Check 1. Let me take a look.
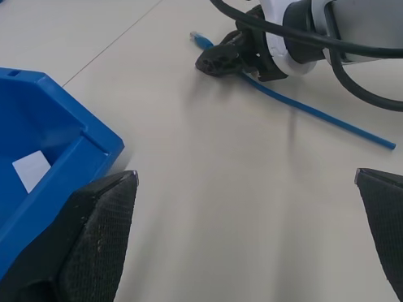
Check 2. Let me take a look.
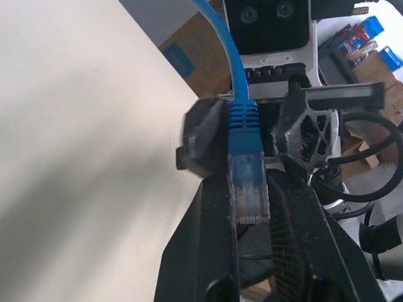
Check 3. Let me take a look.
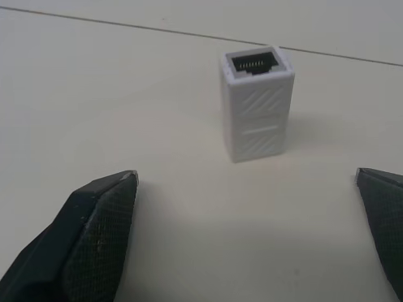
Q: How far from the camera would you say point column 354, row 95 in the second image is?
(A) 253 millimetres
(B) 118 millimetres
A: B
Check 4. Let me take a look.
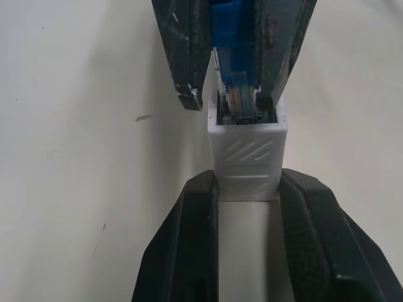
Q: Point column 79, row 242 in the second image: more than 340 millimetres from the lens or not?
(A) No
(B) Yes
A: A
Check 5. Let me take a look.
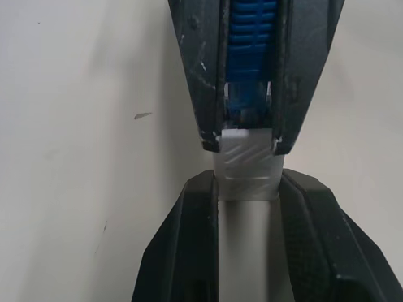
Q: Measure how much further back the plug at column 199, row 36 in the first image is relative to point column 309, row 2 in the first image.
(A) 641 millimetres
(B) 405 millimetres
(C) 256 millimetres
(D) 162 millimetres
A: D
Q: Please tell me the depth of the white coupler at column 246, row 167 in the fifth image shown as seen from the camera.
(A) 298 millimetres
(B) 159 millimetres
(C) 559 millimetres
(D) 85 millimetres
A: D
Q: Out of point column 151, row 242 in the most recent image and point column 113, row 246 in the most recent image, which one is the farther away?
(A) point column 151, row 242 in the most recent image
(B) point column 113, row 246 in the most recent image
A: B
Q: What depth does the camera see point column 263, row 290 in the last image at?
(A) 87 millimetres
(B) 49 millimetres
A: A
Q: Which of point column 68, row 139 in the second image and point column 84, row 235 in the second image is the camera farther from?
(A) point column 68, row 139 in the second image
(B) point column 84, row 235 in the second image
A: A
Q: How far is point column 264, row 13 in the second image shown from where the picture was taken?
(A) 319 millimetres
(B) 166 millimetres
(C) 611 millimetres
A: B
